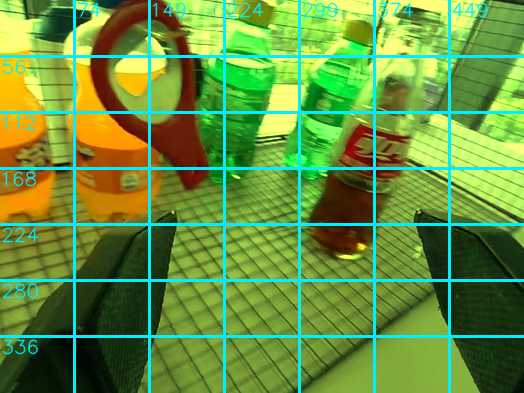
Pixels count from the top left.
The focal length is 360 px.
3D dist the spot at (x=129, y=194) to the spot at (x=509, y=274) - 23.0 cm
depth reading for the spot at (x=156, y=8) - 13.6 cm
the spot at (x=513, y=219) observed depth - 38.9 cm
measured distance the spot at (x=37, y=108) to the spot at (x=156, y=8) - 12.9 cm
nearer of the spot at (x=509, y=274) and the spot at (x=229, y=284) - the spot at (x=509, y=274)
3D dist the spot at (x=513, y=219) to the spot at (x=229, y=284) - 34.1 cm
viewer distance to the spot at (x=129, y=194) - 24.8 cm
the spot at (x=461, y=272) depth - 7.8 cm
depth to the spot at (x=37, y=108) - 21.8 cm
